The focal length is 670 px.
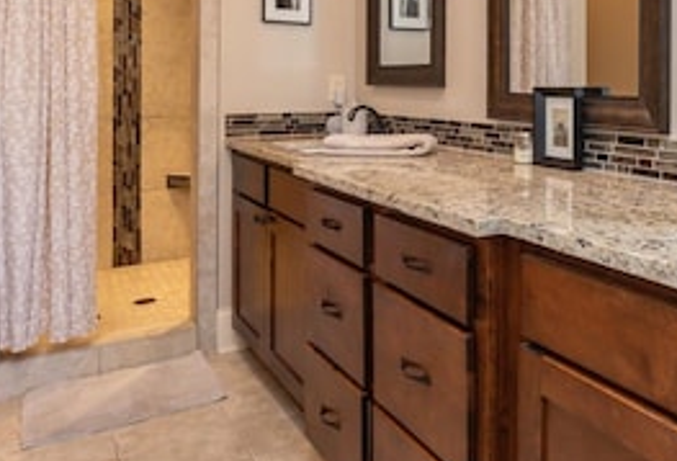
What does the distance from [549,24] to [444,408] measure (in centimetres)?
115

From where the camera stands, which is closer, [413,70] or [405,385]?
[405,385]

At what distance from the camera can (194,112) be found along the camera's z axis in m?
3.05

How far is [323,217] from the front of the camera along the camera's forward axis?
1864mm

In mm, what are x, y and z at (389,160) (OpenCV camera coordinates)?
(178, -230, 2186)

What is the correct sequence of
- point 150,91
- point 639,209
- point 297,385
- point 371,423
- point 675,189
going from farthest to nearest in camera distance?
point 150,91, point 297,385, point 371,423, point 675,189, point 639,209

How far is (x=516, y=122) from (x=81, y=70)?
67.8 inches

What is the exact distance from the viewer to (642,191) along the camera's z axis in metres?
1.43

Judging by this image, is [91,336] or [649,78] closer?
[649,78]

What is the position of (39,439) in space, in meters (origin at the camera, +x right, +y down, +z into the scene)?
(-0.89, 0.62, 2.60)

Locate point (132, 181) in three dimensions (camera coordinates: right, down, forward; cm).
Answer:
(-116, -34, 442)

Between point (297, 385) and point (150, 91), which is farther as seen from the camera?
point (150, 91)

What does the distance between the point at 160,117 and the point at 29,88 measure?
1.65 metres

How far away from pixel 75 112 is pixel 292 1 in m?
0.96

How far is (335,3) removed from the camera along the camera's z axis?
3084 mm

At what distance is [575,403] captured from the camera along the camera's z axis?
105cm

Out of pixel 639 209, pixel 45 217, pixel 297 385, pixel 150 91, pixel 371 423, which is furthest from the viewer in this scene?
pixel 150 91

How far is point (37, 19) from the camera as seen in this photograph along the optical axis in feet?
9.01

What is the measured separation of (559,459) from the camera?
112cm

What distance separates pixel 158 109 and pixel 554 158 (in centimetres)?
310

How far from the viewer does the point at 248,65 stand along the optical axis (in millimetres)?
3021

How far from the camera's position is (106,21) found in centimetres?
417

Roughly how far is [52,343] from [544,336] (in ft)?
7.89
